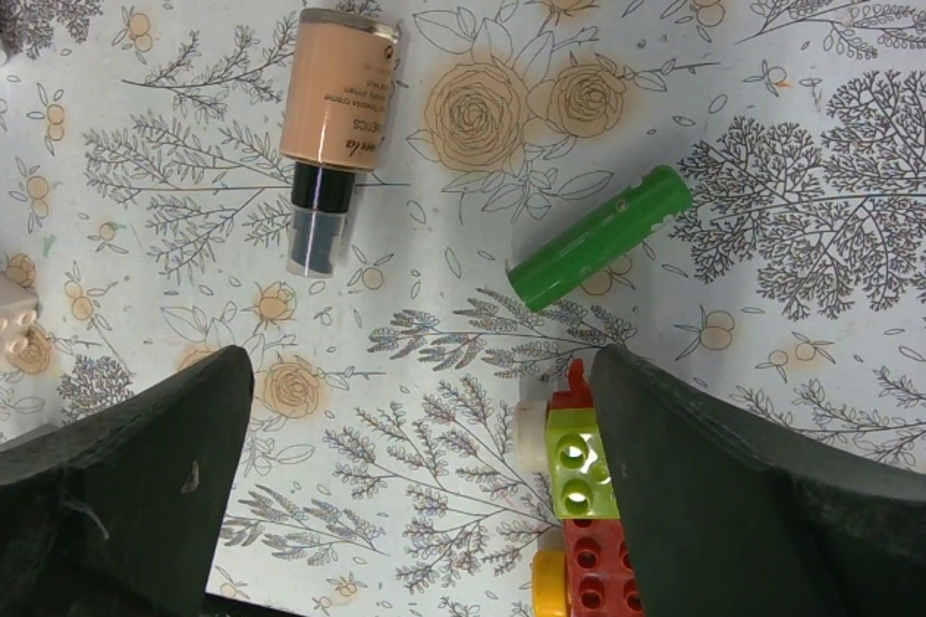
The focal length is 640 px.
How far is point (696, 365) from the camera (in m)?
0.237
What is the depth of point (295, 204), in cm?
23.9
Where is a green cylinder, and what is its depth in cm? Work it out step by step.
Position in the image: (622, 221)
Endpoints: (518, 294), (682, 181)
Span in pixels = sqrt((682 - 518)^2 + (294 - 181)^2) = 199 px
Physical span ≈ 6.8 cm
Depth = focal length * physical span / span in pixels = 640 * 6.8 / 199 = 21.9 cm
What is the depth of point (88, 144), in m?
0.290
